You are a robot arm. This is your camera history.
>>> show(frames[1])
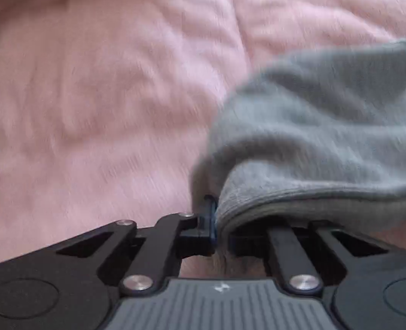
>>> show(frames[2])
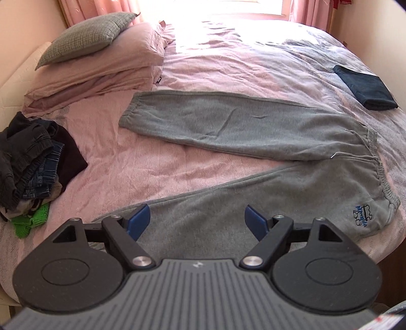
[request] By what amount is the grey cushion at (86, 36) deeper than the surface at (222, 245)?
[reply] 177 mm
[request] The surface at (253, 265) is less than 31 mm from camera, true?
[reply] no
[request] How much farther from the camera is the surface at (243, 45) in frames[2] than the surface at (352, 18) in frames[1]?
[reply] 552 mm
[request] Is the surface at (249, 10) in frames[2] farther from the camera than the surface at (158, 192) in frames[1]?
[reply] yes
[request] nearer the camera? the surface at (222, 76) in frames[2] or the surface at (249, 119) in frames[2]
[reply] the surface at (249, 119) in frames[2]
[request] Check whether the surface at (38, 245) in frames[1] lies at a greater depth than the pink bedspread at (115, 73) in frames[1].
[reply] no
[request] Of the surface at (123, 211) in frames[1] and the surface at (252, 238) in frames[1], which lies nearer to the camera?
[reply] the surface at (252, 238) in frames[1]
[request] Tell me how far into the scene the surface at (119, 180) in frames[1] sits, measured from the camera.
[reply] 231 mm
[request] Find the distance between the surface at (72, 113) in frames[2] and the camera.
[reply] 619 mm
